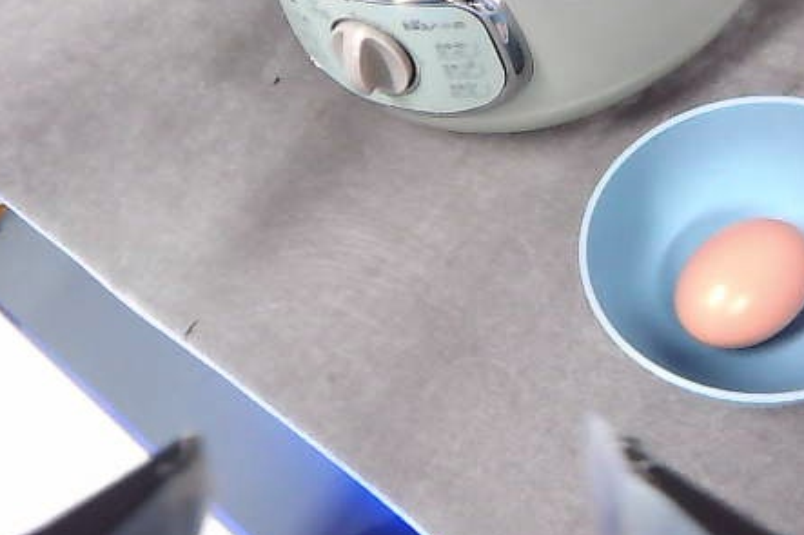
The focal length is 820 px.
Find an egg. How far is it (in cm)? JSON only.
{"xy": [746, 282], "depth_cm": 30.4}
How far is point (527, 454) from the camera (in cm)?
34.6
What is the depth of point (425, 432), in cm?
36.4
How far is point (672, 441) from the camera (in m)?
0.33
